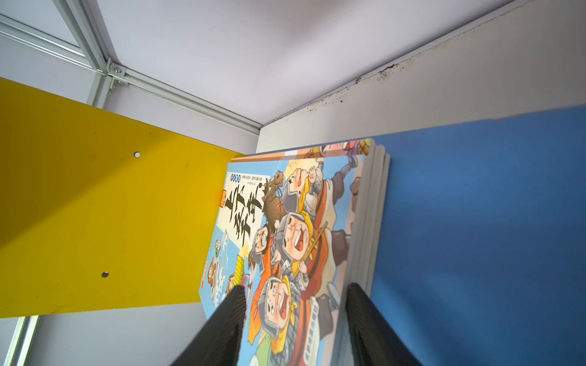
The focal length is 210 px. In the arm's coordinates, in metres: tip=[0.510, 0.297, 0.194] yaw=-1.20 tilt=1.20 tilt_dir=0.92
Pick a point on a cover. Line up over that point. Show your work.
Cover: pixel (287, 202)
Where the gripper would land: (322, 296)
Error right in the picture: about -0.029 m
Error up in the picture: about 0.054 m
Picture right, in the arm's axes = (cos(yaw), sin(yaw)) = (cos(-1.20), sin(-1.20)) = (0.362, -0.932)
Picture up, in the arm's axes = (-sin(yaw), cos(yaw)) = (0.932, 0.362)
Move = error right * picture right + error up * picture up = -0.029 * (0.362, -0.932) + 0.054 * (0.932, 0.362) = (0.040, 0.047) m
New position = tip + move = (0.510, 0.297) + (0.040, 0.047) = (0.550, 0.344) m
Distance to move = sqrt(0.040^2 + 0.047^2) = 0.062 m
Already lined up (within 0.02 m)? 0.062 >= 0.02, so no
